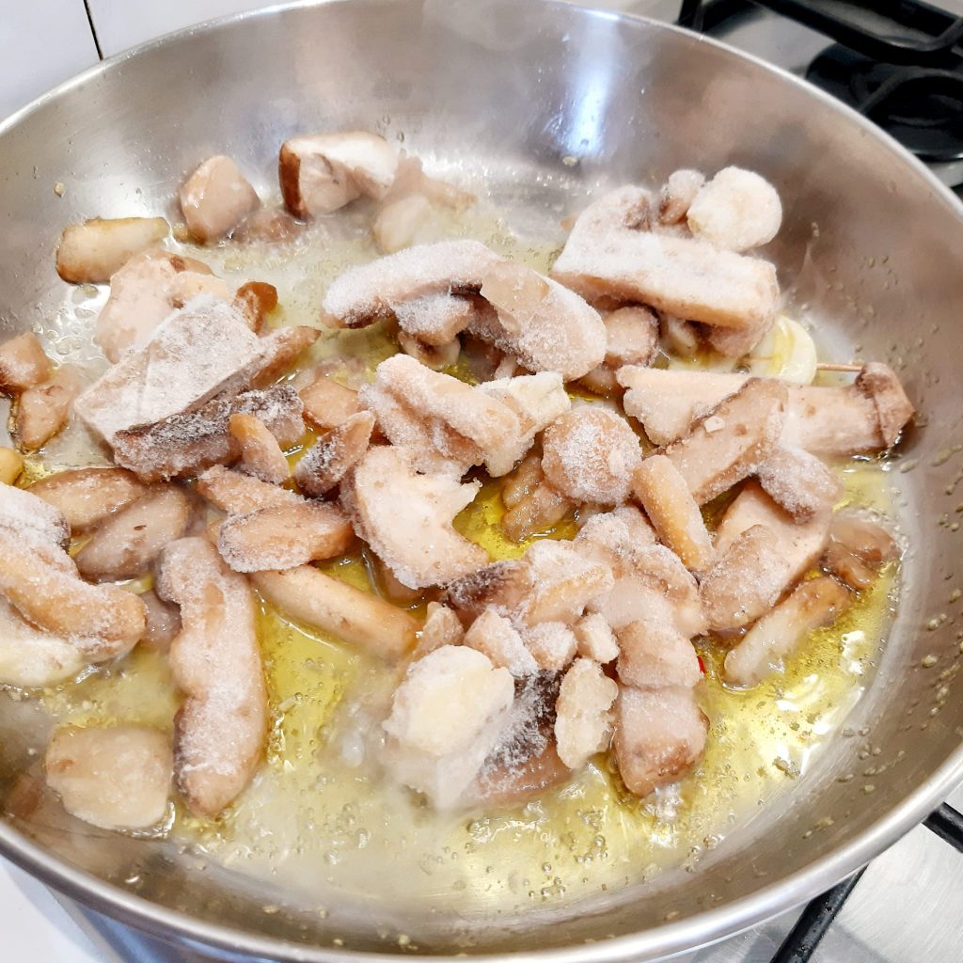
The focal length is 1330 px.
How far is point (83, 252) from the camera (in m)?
0.360
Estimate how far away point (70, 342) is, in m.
0.357
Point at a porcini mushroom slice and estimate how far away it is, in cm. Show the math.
Position in the image: (213, 676)
Opposite edges: (202, 539), (224, 807)
Size in pixels = sqrt((224 - 202)^2 + (807 - 539)^2) = 269 px
Real size ≈ 5.8 cm
Distance = focal length * real size / size in pixels = 1330 * 5.8 / 269 = 28.7 cm
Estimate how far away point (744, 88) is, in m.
0.382
